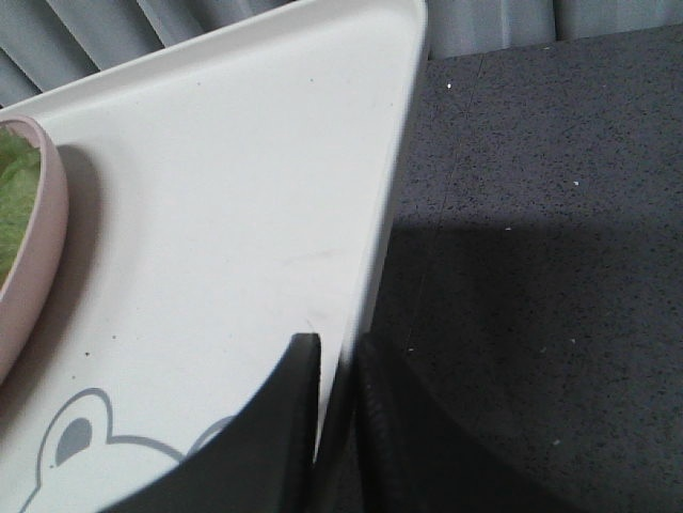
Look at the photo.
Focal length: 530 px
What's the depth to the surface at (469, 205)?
374 mm
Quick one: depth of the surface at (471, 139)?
424 mm
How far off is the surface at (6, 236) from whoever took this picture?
230 mm
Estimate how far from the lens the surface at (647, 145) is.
352 mm
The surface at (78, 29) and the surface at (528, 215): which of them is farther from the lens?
The surface at (78, 29)
